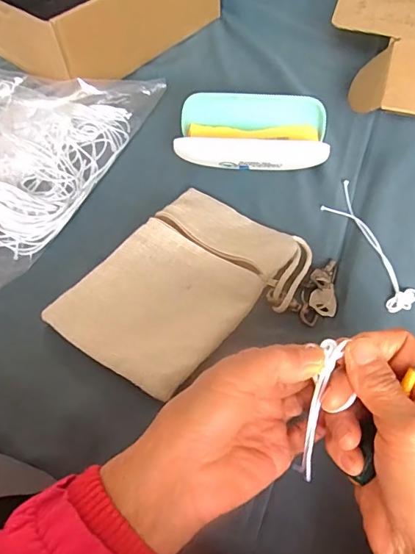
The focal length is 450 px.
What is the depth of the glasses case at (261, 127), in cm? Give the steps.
Endpoints: (172, 142), (329, 146)
Actual span ≈ 16.9 cm
Span in pixels = √((329 − 172)² + (146 − 142)²) = 157 px
Depth = focal length × actual span / span in pixels = 450 × 16.9 / 157 = 48.4 cm
